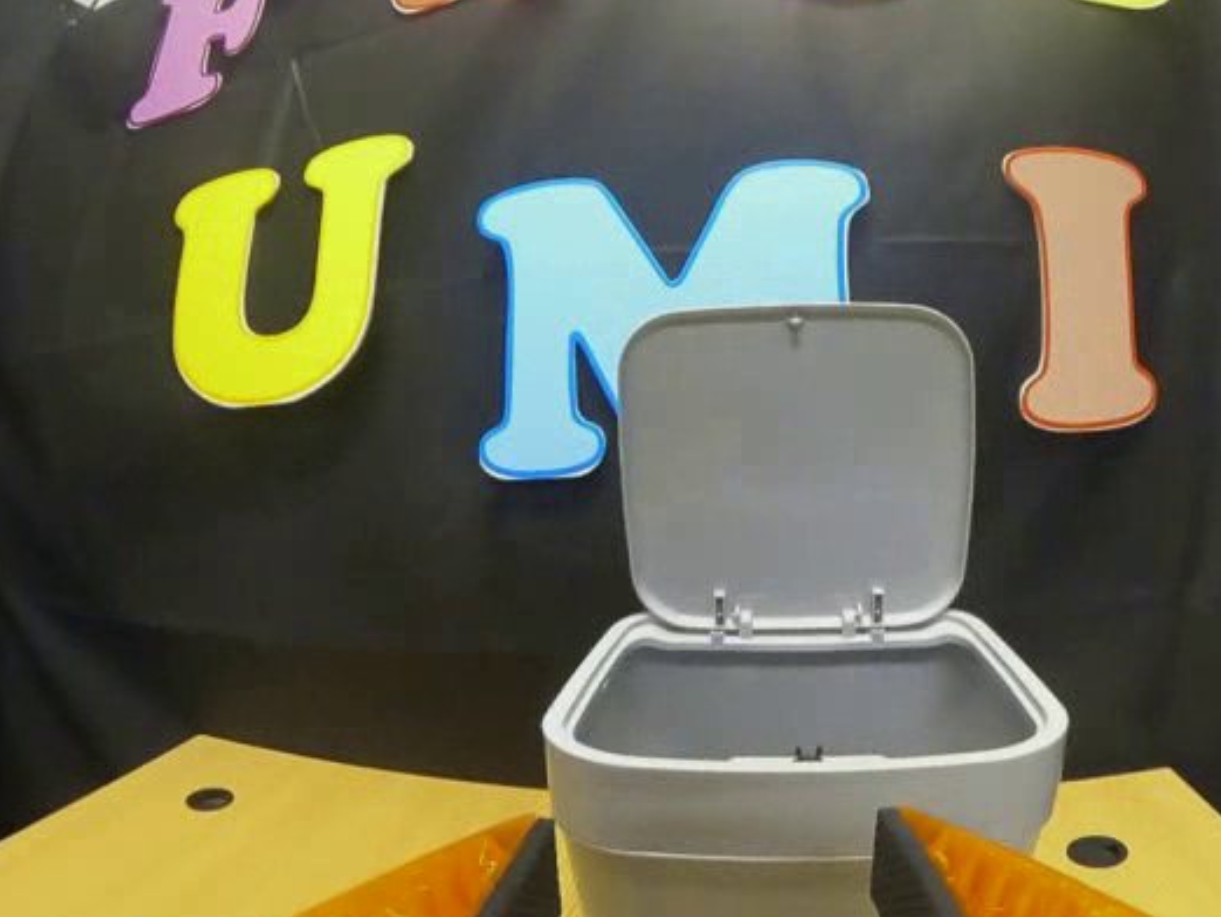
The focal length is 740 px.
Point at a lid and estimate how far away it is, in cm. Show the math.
Location: (791, 398)
Endpoints: (621, 466), (971, 466)
Size in pixels = 971 − 621 = 350 px
Actual size ≈ 18.9 cm
Distance = focal length × actual size / size in pixels = 740 × 18.9 / 350 = 40.0 cm
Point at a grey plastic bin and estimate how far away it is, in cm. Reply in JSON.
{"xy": [791, 702], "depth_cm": 41.7}
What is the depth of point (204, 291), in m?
0.589
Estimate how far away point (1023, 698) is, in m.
0.286
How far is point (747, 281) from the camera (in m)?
0.566
